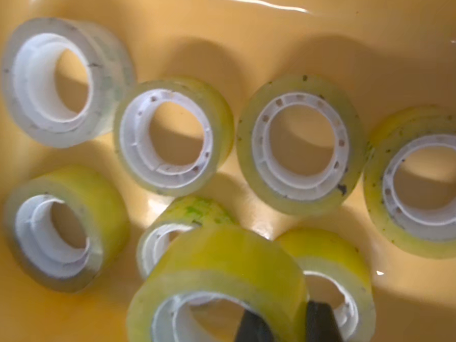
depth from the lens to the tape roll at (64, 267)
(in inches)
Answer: 5.8 inches.
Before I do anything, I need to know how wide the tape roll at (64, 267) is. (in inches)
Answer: 1.9 inches.
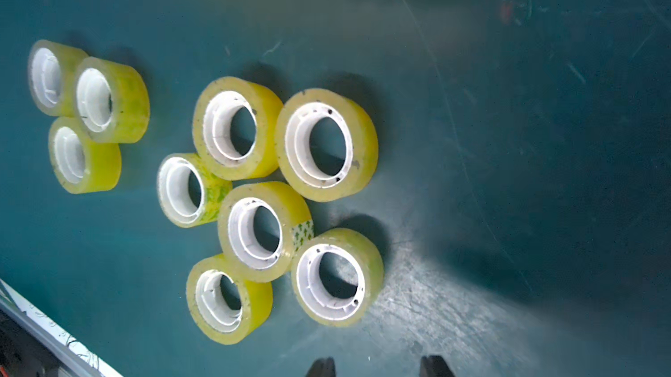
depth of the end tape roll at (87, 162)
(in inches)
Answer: 7.8 inches.
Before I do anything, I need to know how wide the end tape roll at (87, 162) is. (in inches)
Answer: 1.9 inches.
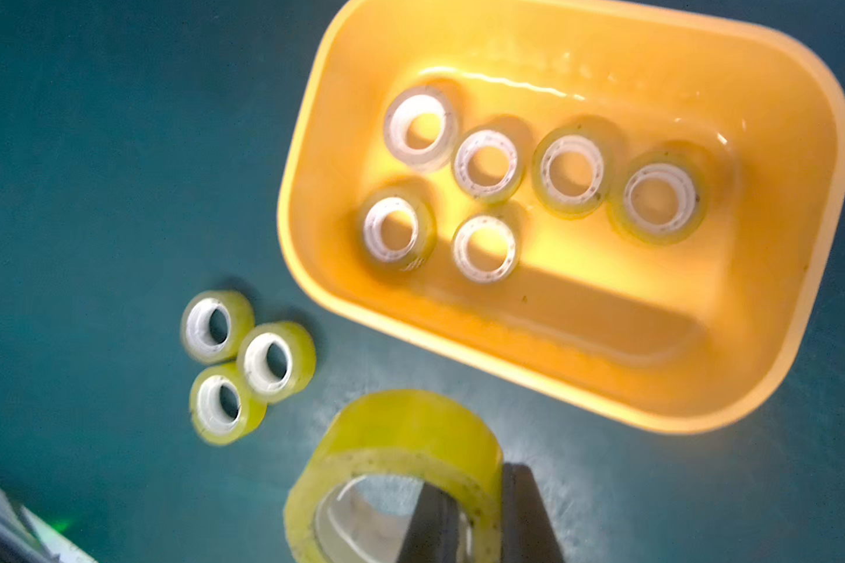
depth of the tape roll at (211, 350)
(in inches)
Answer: 10.8 inches.
